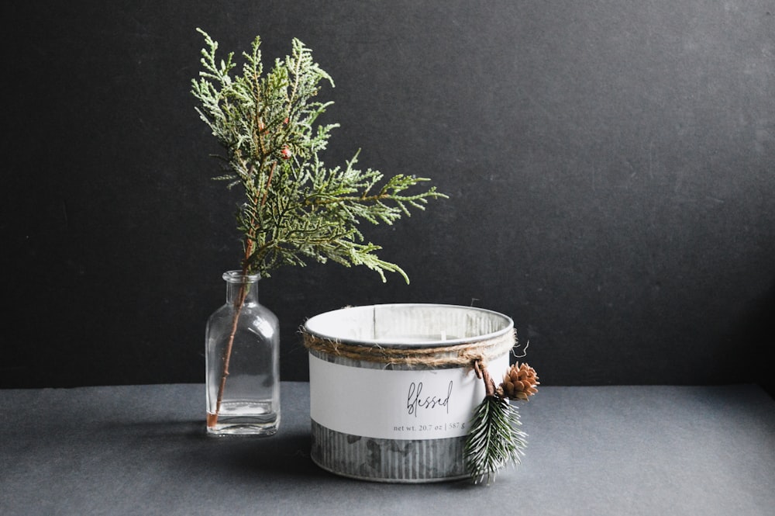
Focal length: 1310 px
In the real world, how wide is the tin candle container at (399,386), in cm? About 12.8 centimetres.
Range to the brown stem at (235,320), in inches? About 35.7 inches.
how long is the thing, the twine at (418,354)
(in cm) About 12.7 centimetres.
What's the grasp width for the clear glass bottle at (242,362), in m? About 0.051 metres.
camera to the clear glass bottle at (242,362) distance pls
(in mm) About 913 millimetres.
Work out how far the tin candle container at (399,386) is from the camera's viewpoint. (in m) About 0.808 metres.
